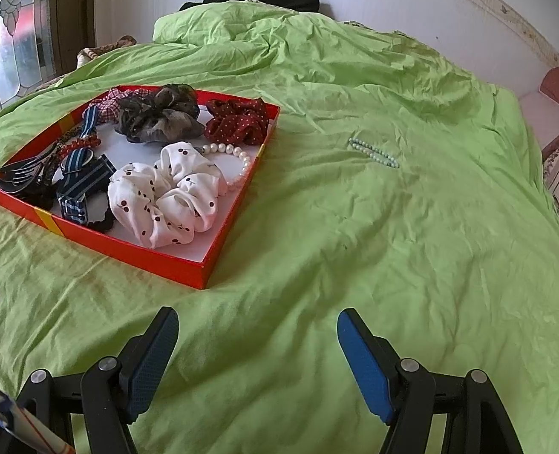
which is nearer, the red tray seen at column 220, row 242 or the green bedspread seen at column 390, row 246 Pretty sure it's the red tray.
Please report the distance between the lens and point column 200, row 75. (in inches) I'd estimate 17.0 inches.
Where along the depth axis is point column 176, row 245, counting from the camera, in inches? The depth is 6.8 inches.
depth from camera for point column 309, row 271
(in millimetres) 171 millimetres or so.
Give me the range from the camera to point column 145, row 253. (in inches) 5.5 inches, roughly.
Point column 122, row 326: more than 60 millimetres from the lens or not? Yes.
